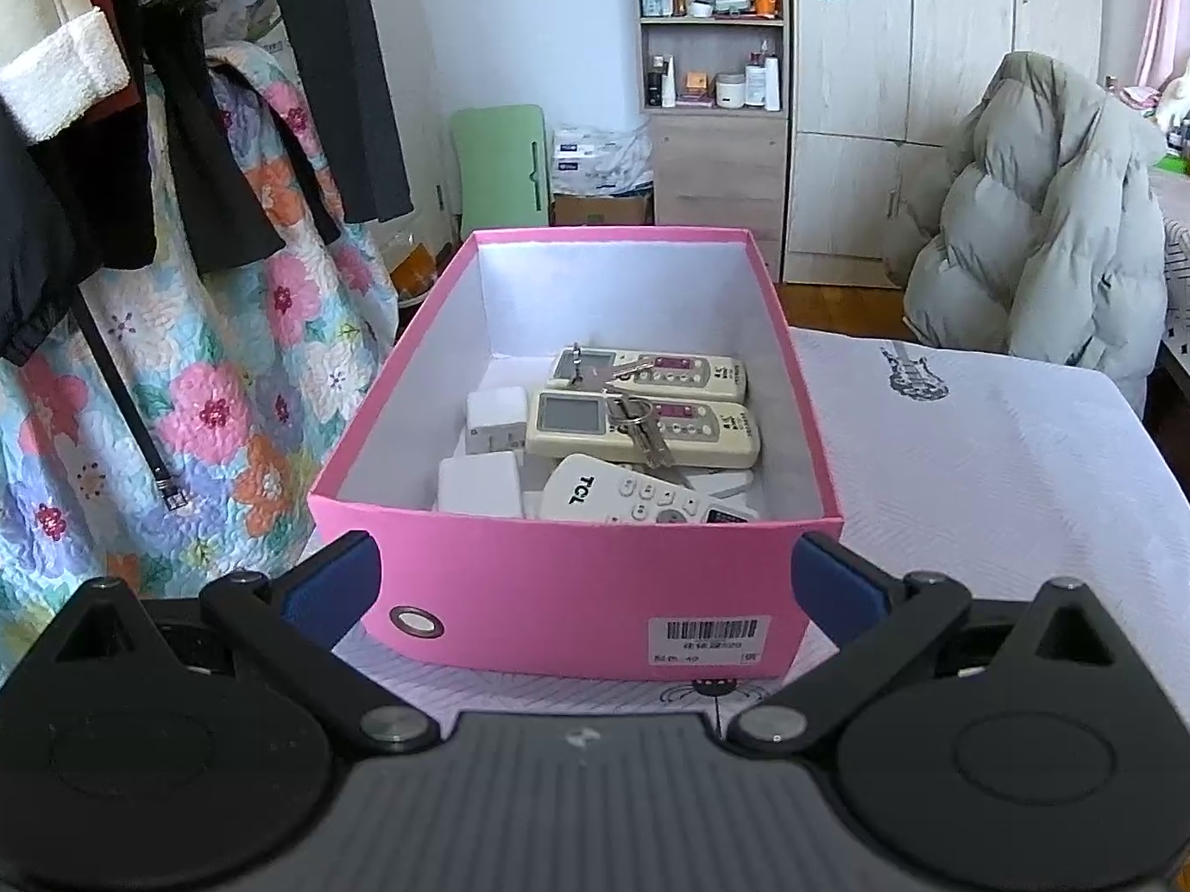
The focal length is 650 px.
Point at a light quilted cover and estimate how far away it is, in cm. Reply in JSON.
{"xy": [285, 389], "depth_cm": 107.0}
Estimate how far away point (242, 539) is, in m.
0.896
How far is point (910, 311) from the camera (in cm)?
112.4
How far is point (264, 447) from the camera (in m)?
0.932
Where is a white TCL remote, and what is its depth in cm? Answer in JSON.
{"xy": [592, 491], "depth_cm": 33.6}
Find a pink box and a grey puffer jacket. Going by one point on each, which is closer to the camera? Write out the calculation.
Pink box: pixel (525, 595), depth ≈ 24.8 cm
Grey puffer jacket: pixel (1052, 265), depth ≈ 73.0 cm
Compare the depths: 24.8 < 73.0
Closer: pink box
